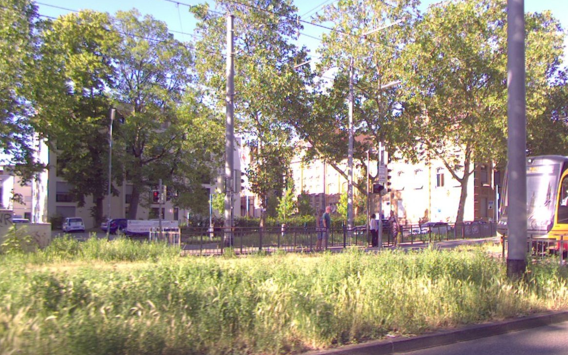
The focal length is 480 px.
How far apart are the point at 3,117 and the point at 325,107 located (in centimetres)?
2166

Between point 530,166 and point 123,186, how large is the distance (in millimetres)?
53342

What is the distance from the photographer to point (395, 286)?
6.04 meters

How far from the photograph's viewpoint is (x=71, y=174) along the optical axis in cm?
5062

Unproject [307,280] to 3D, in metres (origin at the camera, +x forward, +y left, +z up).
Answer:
(6.36, -0.32, -1.33)

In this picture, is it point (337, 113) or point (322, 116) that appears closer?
point (322, 116)

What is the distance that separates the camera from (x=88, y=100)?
179 feet

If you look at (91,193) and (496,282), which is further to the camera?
(91,193)

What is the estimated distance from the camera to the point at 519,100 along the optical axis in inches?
346

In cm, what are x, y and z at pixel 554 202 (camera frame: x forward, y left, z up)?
(1543, -881, -80)

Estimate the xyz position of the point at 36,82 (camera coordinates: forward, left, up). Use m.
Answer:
(21.05, 10.50, 3.84)

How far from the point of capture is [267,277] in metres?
5.82

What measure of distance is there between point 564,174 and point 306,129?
23650mm

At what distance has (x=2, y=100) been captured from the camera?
24.1m

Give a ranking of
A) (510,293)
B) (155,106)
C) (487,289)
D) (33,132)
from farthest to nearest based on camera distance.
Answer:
(155,106), (33,132), (510,293), (487,289)

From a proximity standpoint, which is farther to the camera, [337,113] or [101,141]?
[101,141]

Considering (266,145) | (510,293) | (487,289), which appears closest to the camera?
(487,289)

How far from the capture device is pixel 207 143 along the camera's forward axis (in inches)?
1182

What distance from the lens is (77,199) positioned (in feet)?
172

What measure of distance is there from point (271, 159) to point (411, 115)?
67.3ft

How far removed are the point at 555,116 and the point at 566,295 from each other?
4747 cm

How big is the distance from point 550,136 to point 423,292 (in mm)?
52114

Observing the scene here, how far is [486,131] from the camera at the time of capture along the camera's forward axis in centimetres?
4083
